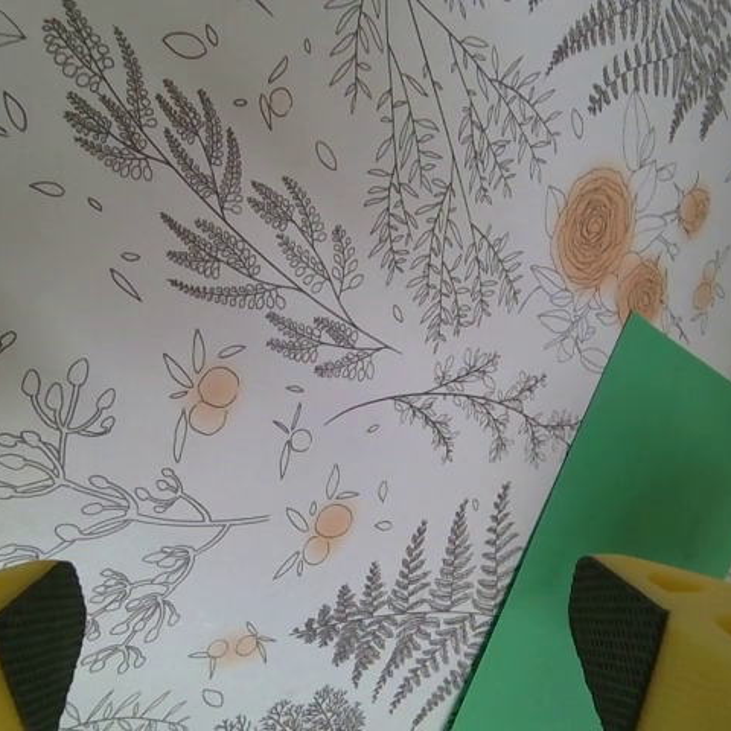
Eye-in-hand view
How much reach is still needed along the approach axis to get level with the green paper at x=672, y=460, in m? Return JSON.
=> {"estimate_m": 0.150}
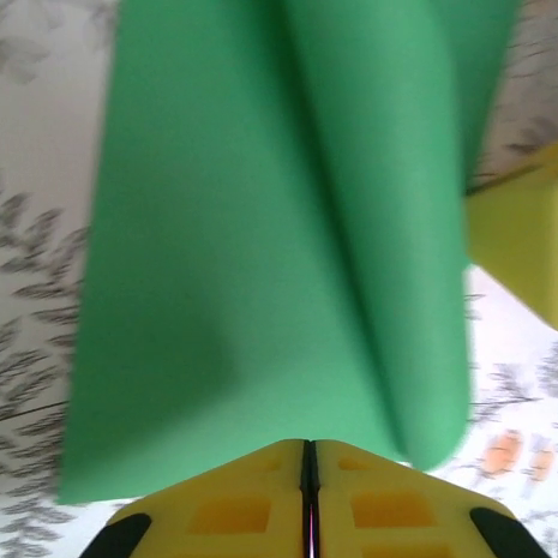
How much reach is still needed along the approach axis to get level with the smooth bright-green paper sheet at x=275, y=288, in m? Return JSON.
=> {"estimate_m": 0.028}
